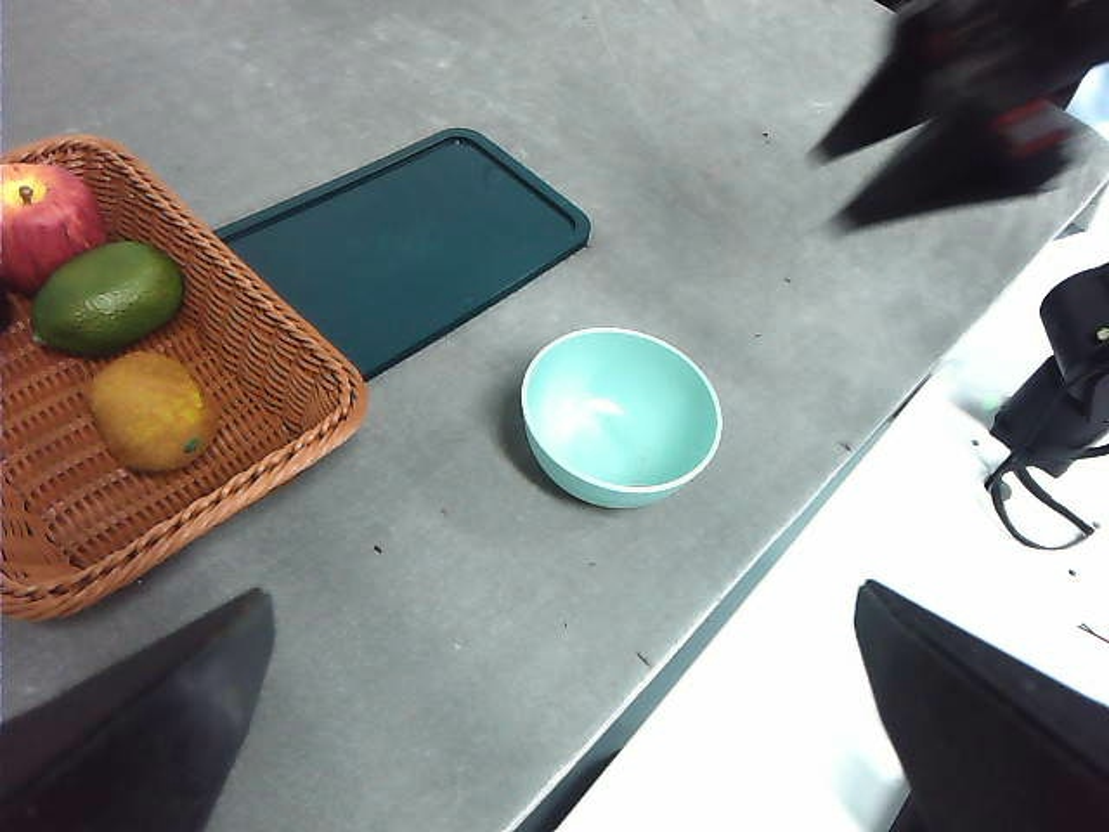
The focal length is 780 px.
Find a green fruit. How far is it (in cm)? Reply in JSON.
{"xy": [108, 297], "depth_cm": 43.7}
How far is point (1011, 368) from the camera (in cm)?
61.9
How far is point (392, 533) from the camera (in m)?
0.45
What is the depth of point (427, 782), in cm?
37.5
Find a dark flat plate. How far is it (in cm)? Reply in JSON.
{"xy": [399, 243], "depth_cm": 57.9}
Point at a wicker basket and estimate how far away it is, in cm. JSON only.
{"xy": [260, 371], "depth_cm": 46.0}
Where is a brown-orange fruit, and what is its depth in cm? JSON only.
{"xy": [151, 413], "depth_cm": 39.9}
